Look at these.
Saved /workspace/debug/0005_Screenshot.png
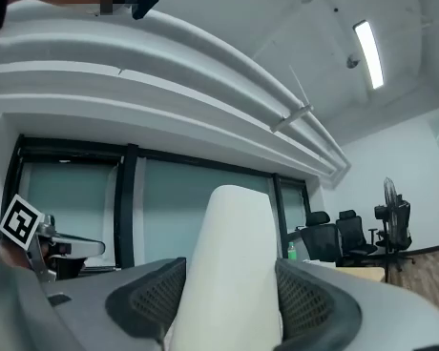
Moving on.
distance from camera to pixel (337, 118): 2.50 metres
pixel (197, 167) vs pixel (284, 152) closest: pixel (197, 167)
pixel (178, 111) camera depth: 0.99 metres
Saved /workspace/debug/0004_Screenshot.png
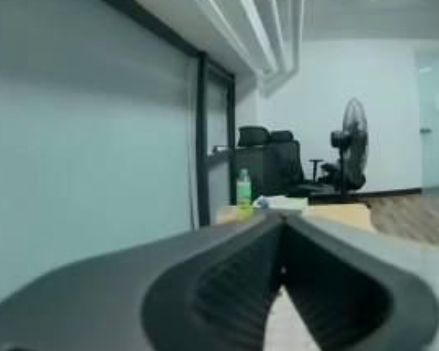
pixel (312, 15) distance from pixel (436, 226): 3.23 metres
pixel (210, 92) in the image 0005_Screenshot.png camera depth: 0.86 metres
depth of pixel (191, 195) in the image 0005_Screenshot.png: 1.21 metres
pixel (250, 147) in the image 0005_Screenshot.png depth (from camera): 1.29 metres
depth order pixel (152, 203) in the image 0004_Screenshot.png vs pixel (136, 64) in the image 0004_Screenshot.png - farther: pixel (152, 203) in the image 0004_Screenshot.png
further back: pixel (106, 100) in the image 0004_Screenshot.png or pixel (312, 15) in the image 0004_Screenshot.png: pixel (312, 15) in the image 0004_Screenshot.png
